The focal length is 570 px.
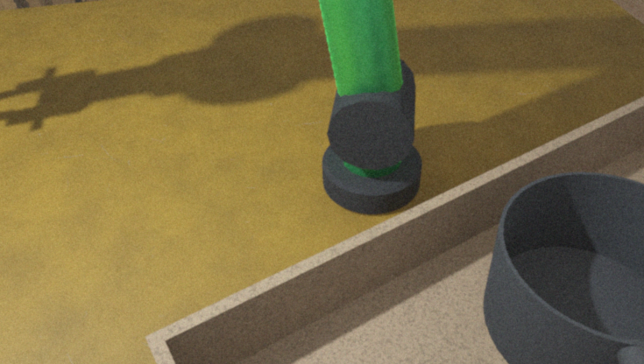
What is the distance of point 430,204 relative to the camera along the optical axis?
49.2 cm

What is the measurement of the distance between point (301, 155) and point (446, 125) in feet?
0.607

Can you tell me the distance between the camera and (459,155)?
2.150 ft

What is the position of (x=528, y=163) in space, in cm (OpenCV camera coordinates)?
(19.5, -1.8, 53.0)

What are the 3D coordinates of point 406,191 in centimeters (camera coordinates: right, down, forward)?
(8.7, 0.9, 57.8)

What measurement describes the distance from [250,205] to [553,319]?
330 mm

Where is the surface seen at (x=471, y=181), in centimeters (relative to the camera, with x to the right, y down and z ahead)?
(13.6, 0.0, 51.1)

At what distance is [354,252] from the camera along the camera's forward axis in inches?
18.19

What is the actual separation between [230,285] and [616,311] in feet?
1.123

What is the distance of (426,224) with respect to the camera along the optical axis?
49.6cm

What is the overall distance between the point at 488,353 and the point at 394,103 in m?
0.228

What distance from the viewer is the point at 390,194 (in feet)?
1.864

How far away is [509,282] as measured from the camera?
16.35 inches

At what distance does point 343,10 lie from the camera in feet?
1.516

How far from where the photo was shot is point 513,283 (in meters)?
0.408

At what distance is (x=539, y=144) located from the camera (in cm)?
66.5
